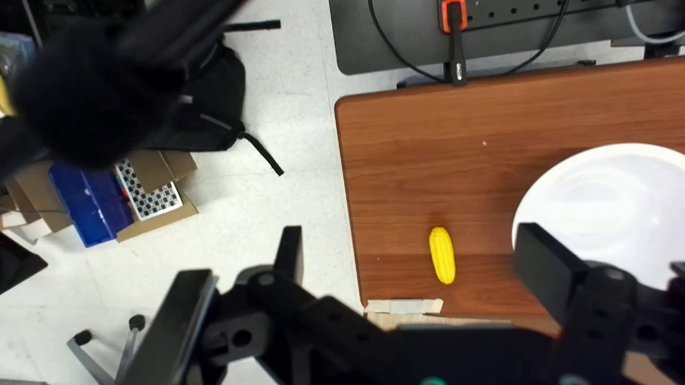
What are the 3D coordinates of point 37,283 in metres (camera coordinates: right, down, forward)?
(-1.559, 0.464, 2.011)

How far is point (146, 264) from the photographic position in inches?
70.95

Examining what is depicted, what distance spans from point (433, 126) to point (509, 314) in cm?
32.0

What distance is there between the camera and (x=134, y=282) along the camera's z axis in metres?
1.859

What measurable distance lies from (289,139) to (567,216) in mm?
1061

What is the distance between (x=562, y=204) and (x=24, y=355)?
289.0cm

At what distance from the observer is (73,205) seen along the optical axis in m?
1.377

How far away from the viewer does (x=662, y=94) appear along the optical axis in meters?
0.458

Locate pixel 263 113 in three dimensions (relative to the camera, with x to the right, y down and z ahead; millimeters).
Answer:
(-287, -290, 1418)

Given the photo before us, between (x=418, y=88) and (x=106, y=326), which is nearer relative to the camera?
(x=418, y=88)

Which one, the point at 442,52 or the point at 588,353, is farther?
the point at 442,52

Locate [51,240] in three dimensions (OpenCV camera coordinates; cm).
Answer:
(-138.5, 22.5, 186.9)

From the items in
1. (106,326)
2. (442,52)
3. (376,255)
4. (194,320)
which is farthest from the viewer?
(106,326)

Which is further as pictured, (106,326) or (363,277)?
(106,326)

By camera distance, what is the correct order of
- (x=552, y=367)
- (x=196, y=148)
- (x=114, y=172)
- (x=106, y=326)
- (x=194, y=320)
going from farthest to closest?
(x=106, y=326), (x=114, y=172), (x=196, y=148), (x=194, y=320), (x=552, y=367)

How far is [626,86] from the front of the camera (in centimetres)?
46.2

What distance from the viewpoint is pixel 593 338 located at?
0.272 feet

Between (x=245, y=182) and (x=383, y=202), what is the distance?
1057 mm

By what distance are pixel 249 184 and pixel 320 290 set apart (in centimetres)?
54.4

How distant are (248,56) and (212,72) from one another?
0.187 metres

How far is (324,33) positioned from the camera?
128.3 cm

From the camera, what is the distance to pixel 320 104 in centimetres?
136.7

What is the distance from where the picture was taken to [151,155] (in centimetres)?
131.7
